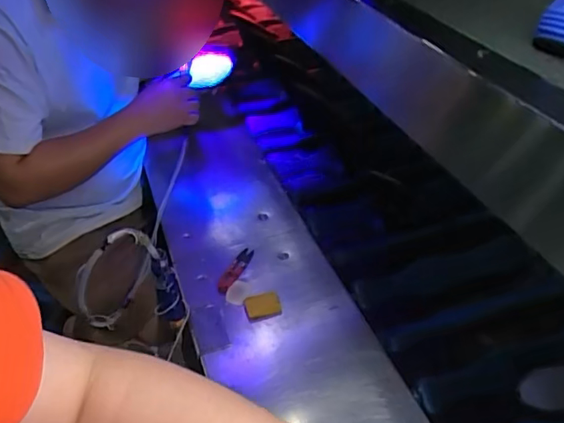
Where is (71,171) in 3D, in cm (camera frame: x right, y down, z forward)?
(-35.7, -6.8, 86.3)

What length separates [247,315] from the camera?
756 mm

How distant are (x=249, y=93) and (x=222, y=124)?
278 mm

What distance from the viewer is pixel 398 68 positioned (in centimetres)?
95.1

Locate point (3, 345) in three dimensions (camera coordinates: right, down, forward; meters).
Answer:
(-0.135, 0.065, 0.246)

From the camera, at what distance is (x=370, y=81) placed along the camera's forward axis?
1.030 metres

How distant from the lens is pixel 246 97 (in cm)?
135.3

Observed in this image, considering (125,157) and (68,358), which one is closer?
(68,358)

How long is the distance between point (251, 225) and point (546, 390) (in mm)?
515

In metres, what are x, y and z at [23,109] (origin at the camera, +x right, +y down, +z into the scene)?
(-0.417, -0.166, 0.820)

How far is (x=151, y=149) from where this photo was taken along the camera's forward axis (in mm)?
1075

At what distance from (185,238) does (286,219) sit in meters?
0.184

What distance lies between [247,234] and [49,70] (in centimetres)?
43.3

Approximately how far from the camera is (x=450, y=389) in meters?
0.712

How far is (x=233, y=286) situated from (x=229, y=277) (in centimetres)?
2.1

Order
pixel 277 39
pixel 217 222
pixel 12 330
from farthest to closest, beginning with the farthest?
pixel 277 39, pixel 217 222, pixel 12 330

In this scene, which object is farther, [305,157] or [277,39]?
[277,39]

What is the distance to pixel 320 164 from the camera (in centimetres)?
116.2

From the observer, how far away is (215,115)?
108.4 centimetres

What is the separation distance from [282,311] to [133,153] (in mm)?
491

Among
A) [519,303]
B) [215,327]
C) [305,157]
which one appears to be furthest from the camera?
[305,157]

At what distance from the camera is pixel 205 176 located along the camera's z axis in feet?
3.421
